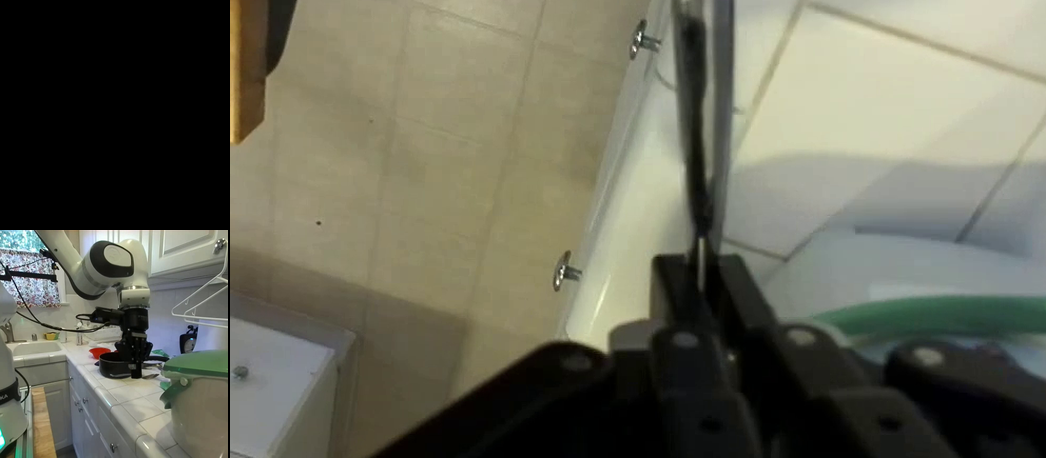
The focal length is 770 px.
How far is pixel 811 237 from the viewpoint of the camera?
14.02 inches

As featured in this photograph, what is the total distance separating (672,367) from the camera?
12.1cm

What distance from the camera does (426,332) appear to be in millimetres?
1797

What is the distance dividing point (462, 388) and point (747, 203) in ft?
5.510

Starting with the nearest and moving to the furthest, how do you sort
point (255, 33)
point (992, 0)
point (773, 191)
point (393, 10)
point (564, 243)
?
point (992, 0), point (773, 191), point (255, 33), point (393, 10), point (564, 243)

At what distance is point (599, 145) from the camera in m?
1.454

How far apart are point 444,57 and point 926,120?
1.172 meters

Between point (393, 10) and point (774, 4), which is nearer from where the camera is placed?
point (774, 4)

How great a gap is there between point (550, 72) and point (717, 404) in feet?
4.286

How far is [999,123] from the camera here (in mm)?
316

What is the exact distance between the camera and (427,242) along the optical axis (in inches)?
64.25

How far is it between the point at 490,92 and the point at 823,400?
53.12 inches

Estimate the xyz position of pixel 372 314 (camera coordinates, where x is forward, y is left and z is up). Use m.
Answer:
(1.776, 0.625, -0.202)

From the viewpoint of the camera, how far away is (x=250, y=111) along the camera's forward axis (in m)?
0.397

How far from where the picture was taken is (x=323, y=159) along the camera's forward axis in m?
1.523

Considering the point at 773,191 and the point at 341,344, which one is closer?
the point at 773,191

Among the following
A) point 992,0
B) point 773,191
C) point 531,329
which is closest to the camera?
point 992,0

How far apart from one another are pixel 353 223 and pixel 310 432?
0.484m

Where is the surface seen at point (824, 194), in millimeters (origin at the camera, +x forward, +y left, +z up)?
(343, -80, 15)

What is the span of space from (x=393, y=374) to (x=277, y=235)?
46.8cm

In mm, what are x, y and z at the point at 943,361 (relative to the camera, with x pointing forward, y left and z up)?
(123, -46, -20)

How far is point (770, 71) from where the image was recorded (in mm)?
311

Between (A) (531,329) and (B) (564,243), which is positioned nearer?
(B) (564,243)
